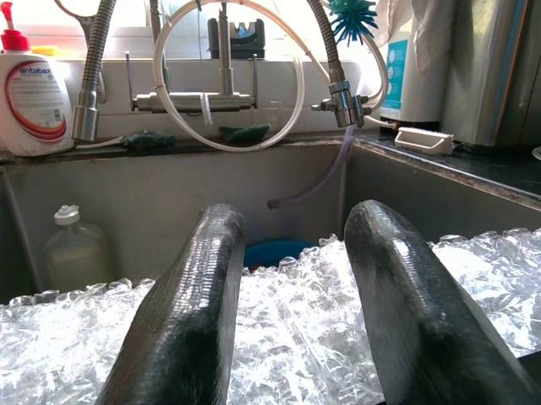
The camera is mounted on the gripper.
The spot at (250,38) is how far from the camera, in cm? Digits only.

54.3

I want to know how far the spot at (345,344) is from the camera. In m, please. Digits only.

0.098

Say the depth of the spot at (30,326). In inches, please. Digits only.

4.5

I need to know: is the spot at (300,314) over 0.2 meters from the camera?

no

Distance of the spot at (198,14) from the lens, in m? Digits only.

0.514

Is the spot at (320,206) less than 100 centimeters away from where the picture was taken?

yes

